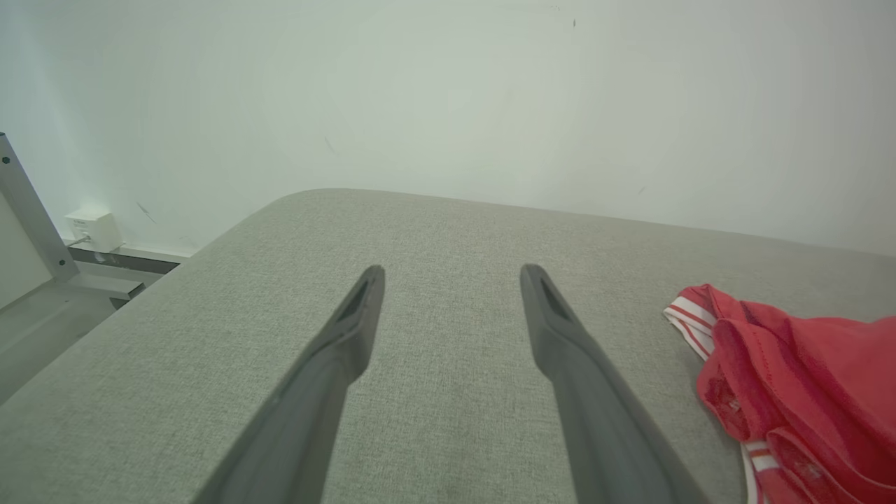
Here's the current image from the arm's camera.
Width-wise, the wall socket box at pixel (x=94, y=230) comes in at 9.2 centimeters.
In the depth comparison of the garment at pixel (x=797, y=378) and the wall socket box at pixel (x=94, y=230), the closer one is the garment.
